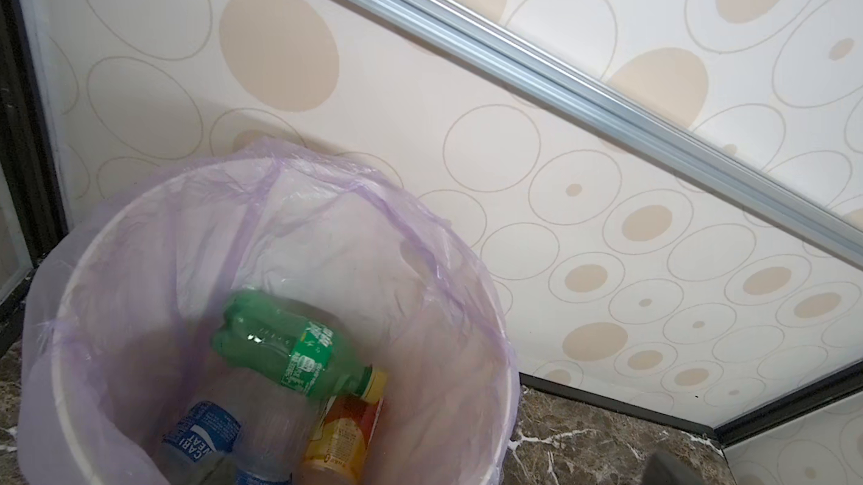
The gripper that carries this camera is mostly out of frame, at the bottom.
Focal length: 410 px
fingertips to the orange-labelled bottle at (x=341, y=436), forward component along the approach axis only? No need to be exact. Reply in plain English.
The orange-labelled bottle at (x=341, y=436) lies ahead of the gripper tips, along the gripper axis, by 21cm.

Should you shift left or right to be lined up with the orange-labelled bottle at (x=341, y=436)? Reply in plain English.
With respect to the fingers, the orange-labelled bottle at (x=341, y=436) is located on the left.

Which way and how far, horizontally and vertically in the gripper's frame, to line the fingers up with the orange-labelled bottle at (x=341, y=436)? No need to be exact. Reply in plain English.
The sideways and vertical offset from the gripper's axis to the orange-labelled bottle at (x=341, y=436) is 9cm left and 24cm down.

